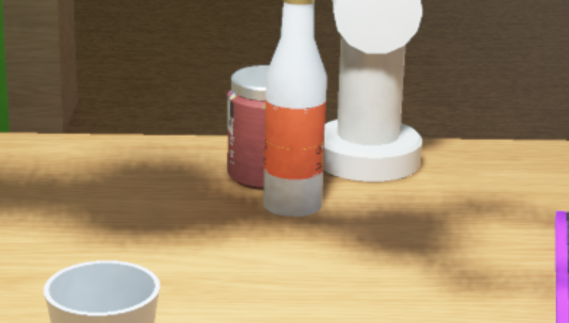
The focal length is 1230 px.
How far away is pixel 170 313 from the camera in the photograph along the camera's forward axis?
3.421ft

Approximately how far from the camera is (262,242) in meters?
1.175

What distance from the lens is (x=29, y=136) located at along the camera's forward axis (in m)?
1.422

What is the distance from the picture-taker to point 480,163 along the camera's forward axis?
137.6 centimetres

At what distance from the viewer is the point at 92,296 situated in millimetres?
927

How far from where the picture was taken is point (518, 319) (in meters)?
1.049

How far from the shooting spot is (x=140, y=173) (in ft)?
4.345

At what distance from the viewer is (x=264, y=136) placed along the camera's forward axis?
1.262m

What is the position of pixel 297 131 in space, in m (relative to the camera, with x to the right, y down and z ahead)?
(0.013, -0.029, 1.198)

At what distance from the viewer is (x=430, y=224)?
1222 millimetres
